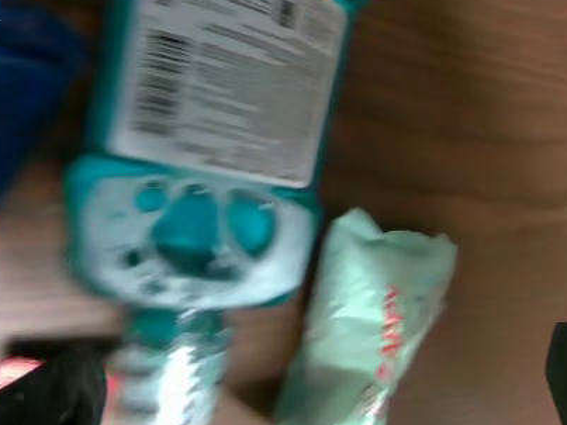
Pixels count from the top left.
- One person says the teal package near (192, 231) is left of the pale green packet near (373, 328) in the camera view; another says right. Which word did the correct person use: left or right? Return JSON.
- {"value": "left"}
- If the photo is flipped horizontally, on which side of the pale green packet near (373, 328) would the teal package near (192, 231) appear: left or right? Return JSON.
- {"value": "right"}
